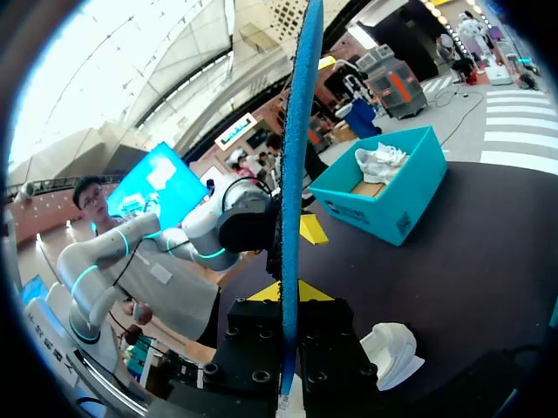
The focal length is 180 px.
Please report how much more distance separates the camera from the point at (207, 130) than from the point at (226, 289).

~4.94 meters.

